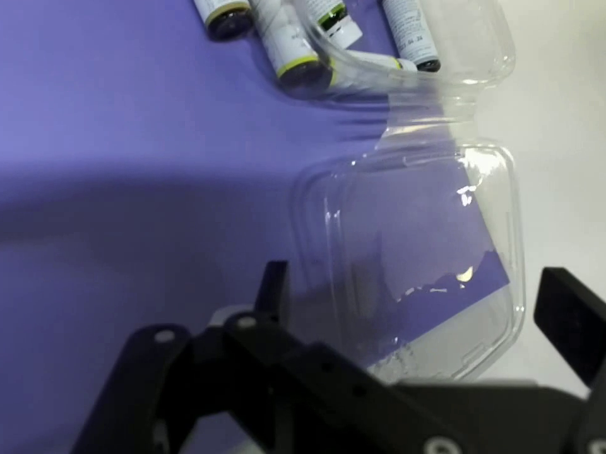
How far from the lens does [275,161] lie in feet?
0.781

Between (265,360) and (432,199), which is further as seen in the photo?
(432,199)

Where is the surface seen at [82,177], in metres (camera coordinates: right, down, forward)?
(-0.084, -0.019, 0.183)

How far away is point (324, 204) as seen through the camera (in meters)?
0.249

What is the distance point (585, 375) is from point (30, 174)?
195mm

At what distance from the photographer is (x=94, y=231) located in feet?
0.590

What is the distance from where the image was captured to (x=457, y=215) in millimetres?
316

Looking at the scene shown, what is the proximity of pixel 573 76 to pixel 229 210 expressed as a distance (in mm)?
494

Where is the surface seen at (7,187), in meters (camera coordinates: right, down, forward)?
(-0.103, -0.014, 0.168)

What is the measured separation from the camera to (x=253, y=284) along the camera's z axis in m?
0.212

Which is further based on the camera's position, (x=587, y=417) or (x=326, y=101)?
(x=326, y=101)

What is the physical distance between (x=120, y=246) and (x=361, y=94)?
165 mm

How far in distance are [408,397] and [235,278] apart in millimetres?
129

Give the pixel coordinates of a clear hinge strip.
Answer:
[421,116]

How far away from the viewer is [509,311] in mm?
322

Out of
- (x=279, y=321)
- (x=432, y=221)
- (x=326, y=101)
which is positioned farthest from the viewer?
(x=432, y=221)

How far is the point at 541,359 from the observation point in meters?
0.330

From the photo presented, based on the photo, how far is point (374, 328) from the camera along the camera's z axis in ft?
0.805
